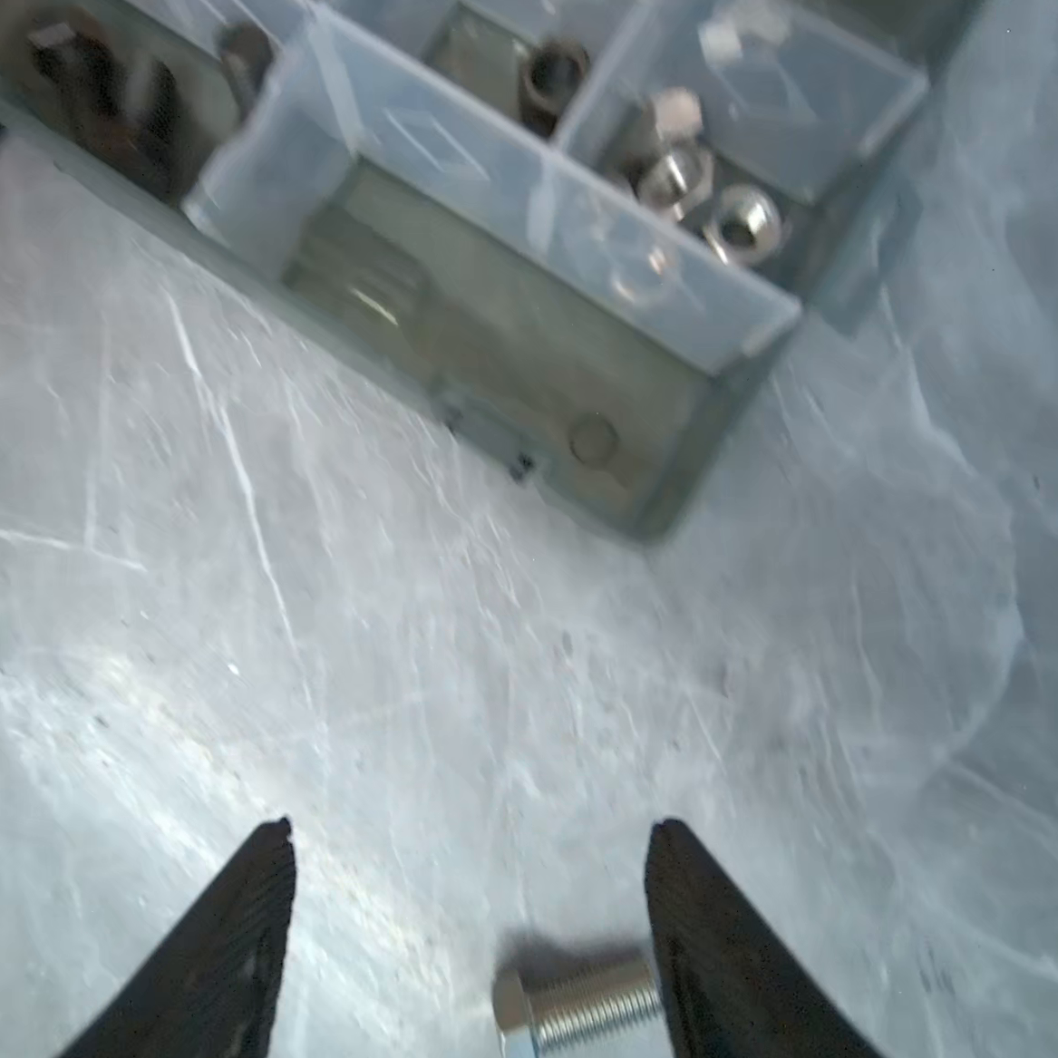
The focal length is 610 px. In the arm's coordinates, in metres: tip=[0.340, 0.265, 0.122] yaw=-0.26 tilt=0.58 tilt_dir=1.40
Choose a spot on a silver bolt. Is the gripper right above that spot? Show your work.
Silver bolt: at (552, 1016)
Spot straight below the gripper: (481, 704)
Offset right in the picture ≈ 0.021 m
Offset up in the picture ≈ -0.080 m
Picture right, in the arm's axes = (cos(yaw), sin(yaw)) = (cos(-0.26), sin(-0.26)) = (0.966, -0.257)
Picture up, in the arm's axes = (-sin(yaw), cos(yaw)) = (0.257, 0.966)
Move = offset right · picture right + offset up · picture up = 0.021 · (0.966, -0.257) + (-0.080) · (0.257, 0.966) = (0.000, -0.083) m
Goal = tip + move = (0.340, 0.265) + (0.000, -0.083) = (0.340, 0.182) m
Length of the move = √(0.000² + (-0.083)²) = 0.083 m
Lined up (within 0.02 m)? 0.083 ≥ 0.02, so no
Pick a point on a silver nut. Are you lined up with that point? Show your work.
Silver nut: at (673, 186)
Spot straight below the gripper: (481, 704)
Offset right in the picture ≈ 0.063 m
Offset up in the picture ≈ 0.156 m
Picture right, in the arm's axes = (cos(yaw), sin(yaw)) = (cos(-0.26), sin(-0.26)) = (0.966, -0.257)
Picture up, in the arm's axes = (-sin(yaw), cos(yaw)) = (0.257, 0.966)
Move = offset right · picture right + offset up · picture up = 0.063 · (0.966, -0.257) + 0.156 · (0.257, 0.966) = (0.101, 0.135) m
Goal = tip + move = (0.340, 0.265) + (0.101, 0.135) = (0.441, 0.400) m
Length of the move = √(0.101² + 0.135²) = 0.169 m
Lined up (within 0.02 m)? 0.169 ≥ 0.02, so no
